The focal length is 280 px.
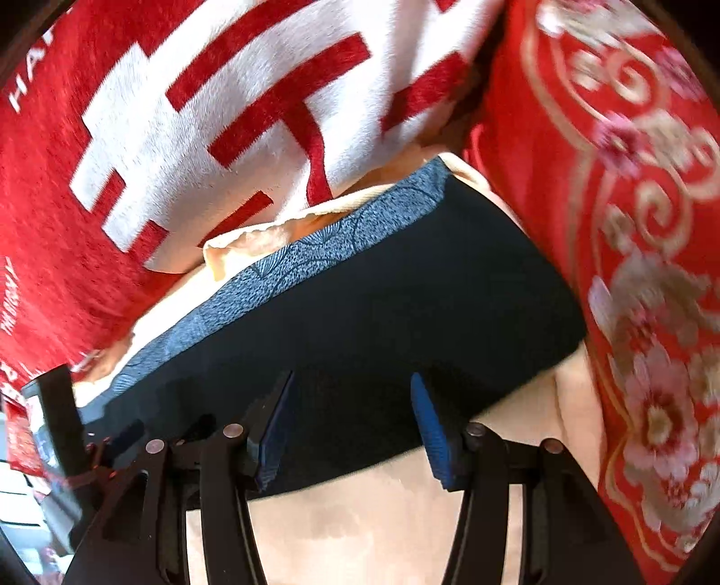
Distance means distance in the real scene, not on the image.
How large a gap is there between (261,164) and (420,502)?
0.23 m

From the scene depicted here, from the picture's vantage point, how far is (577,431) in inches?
3.90

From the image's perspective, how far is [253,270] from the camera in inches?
7.62

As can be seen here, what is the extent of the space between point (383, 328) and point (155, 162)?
0.18 meters

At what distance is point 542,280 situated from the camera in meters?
0.11

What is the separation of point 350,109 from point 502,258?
122 millimetres

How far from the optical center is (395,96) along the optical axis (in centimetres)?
12.8

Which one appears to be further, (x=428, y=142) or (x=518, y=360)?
(x=428, y=142)

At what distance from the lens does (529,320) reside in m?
0.11

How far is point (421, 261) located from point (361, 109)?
0.10m

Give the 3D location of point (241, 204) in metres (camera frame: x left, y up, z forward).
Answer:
(0.083, 0.077, 0.186)

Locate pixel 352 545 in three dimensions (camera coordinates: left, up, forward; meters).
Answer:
(0.000, -0.147, 0.125)

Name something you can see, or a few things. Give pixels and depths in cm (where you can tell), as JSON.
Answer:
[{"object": "pants", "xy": [360, 322], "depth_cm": 15.3}, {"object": "grey band", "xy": [292, 270]}]

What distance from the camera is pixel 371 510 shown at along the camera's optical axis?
13.1 centimetres

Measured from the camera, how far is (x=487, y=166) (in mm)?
150

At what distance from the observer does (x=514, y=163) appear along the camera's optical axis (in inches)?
4.47

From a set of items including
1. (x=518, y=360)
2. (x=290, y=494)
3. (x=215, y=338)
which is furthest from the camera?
(x=215, y=338)

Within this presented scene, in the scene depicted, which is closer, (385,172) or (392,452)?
(392,452)
